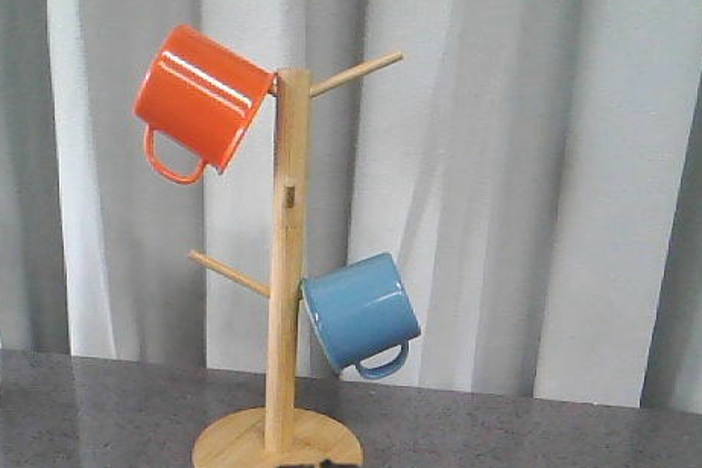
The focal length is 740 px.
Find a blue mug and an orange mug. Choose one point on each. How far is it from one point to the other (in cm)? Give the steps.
Blue mug: at (357, 306), depth ≈ 50.4 cm
Orange mug: at (202, 93), depth ≈ 45.3 cm
Gap across the image ≈ 15.9 cm
Depth gap = 50.4 - 45.3 = 5.1 cm
Total distance = √(gap across the image² + depth gap²) = √(15.9² + 5.1²) = 16.7 cm
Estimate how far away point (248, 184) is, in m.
0.67
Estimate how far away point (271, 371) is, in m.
0.55
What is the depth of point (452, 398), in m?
0.69
